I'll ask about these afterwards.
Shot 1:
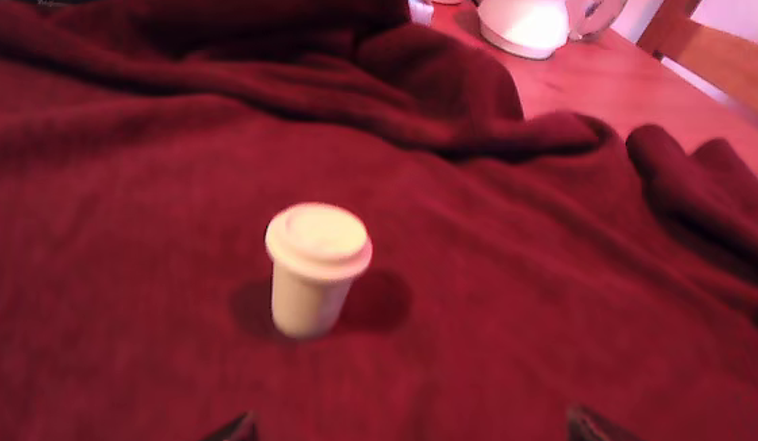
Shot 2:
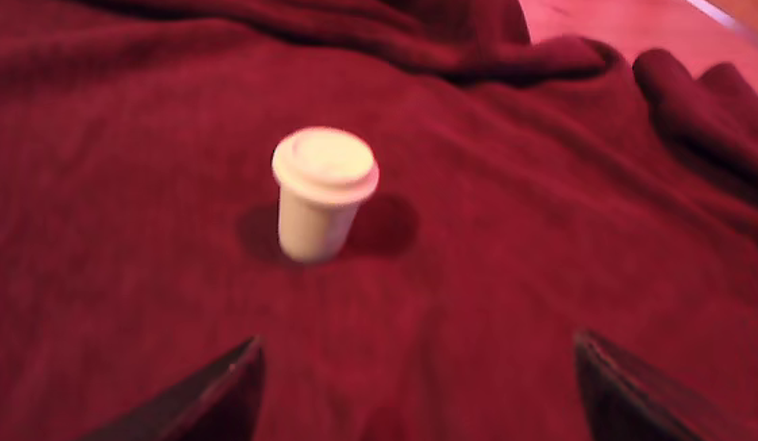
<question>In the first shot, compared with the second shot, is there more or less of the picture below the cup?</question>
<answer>less</answer>
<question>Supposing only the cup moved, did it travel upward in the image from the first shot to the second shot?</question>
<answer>yes</answer>
